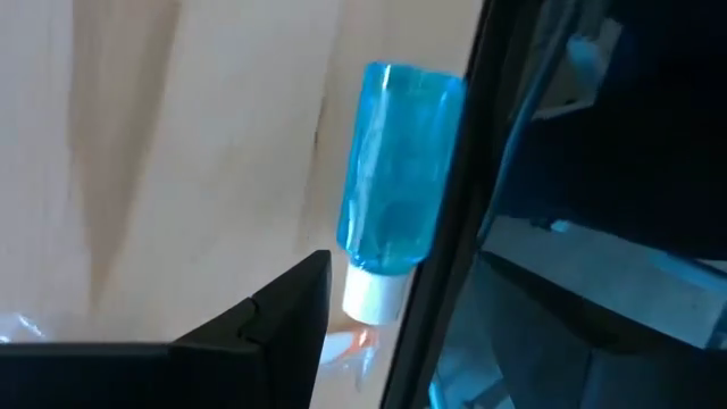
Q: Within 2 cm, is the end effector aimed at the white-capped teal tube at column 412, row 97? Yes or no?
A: No
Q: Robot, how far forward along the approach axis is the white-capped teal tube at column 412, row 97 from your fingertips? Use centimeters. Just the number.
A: 2.9
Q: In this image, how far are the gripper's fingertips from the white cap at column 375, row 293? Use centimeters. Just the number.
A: 3.2
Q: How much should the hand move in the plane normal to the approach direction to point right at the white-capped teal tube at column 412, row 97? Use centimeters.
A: 0.5 to the right; 4.8 up
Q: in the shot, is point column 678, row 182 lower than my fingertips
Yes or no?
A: No
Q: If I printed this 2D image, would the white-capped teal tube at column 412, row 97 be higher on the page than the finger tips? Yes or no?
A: Yes
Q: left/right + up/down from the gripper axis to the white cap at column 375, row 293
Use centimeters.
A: 0.7 to the left; 2.2 down
